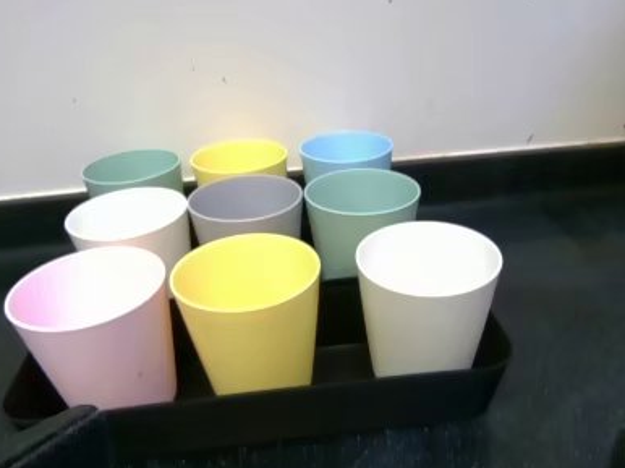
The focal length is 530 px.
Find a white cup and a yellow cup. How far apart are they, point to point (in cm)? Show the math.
White cup: pixel (429, 263), depth ≈ 29.5 cm
Yellow cup: pixel (246, 277), depth ≈ 29.6 cm
Difference in the image plane ≈ 10.3 cm
Depth difference = 29.6 − 29.5 = 0.1 cm
Straight-line distance = √(difference in the image plane² + depth difference²) = √(10.3² + 0.1²) = 10.3 cm
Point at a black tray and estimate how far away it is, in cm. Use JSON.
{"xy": [350, 404], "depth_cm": 27.0}
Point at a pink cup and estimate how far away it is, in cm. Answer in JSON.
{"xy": [88, 306], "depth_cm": 28.0}
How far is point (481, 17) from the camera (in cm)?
43.7
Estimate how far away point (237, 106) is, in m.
0.439
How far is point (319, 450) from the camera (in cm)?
27.5
